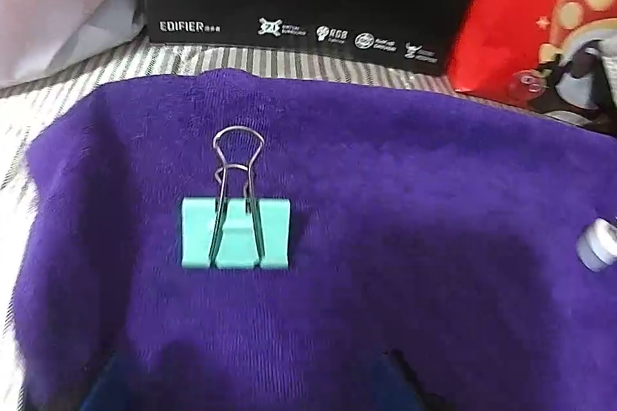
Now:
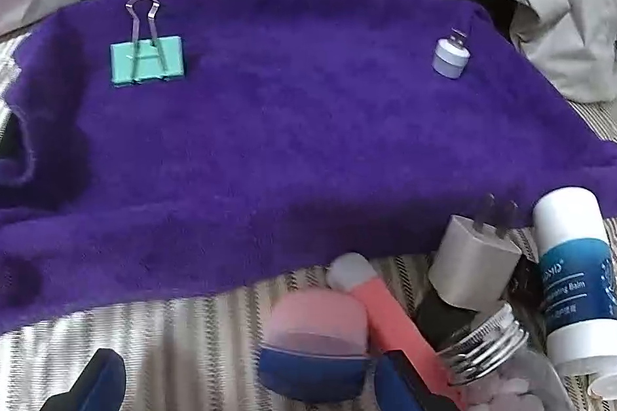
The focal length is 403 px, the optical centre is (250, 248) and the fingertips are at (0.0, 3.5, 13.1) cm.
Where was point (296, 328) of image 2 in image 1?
out of view
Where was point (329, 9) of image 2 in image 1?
[480, 144]
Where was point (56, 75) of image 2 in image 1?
[88, 251]
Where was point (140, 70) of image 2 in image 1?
[224, 250]
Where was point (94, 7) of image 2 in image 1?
[150, 98]
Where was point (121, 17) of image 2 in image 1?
[195, 135]
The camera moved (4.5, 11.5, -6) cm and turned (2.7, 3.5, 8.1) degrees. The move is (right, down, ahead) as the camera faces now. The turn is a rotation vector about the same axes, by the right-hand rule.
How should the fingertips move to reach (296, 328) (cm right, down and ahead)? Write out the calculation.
In image 1: out of view, so can't triangulate
Depth by eye ~ 13.2 cm
Right of the camera = (x - centre x) * depth / focal length = (296 - 250) * 13.2 / 403 = 1.5 cm
Down from the camera = (y - centre y) * depth / focal length = (328 - 248) * 13.2 / 403 = 2.6 cm
From the fingertips = (right, down, depth) - fingertips = (1.5, 2.6, 13.2) - (0.0, 3.5, 13.1) = (1.5, -0.9, 0.1) cm
Between the fingers? yes
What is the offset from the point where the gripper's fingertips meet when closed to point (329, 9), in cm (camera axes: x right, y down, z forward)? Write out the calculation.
In image 1: (480, 144)
Lens distortion: too large to triangulate
Depth by eye ~ 25.9 cm
Right of the camera ~ 5.9 cm
Down from the camera ~ -17.9 cm
From the fingertips = (right, down, depth) - fingertips = (5.9, -17.9, 25.9) - (0.0, 3.5, 13.1) = (5.9, -21.4, 12.8) cm
Between the fingers? no
